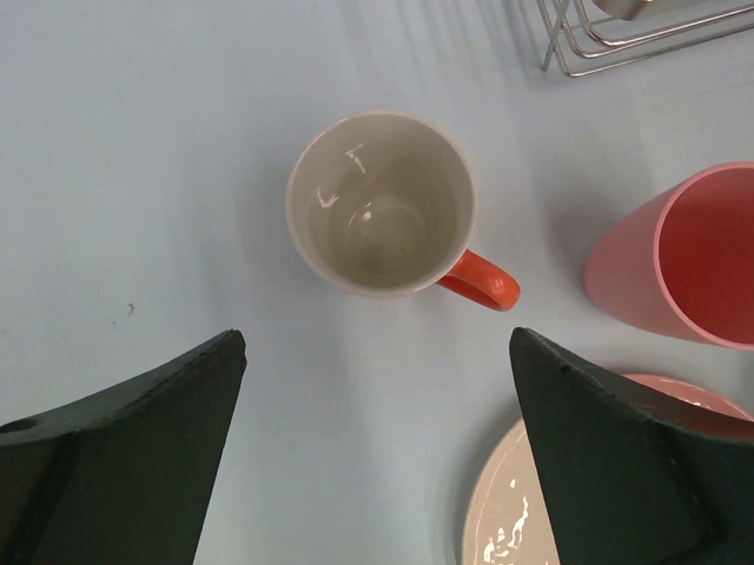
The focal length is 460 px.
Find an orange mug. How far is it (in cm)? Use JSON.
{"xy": [383, 204], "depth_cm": 28.9}
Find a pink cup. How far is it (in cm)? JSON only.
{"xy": [689, 265], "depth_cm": 26.3}
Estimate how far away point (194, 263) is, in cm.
29.7
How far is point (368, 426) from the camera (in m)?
0.287
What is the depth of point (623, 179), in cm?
29.2
